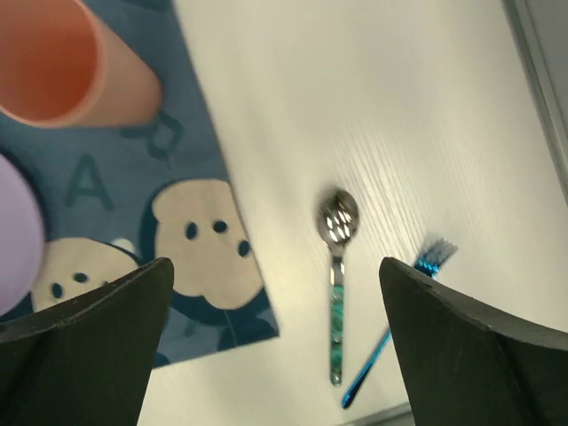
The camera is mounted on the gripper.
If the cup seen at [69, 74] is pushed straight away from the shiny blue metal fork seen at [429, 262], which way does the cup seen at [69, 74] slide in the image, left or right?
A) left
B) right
A) left
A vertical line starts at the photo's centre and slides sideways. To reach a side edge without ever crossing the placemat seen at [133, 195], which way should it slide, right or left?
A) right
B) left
A) right
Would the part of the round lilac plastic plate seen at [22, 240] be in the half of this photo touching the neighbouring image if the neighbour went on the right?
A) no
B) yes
A) no
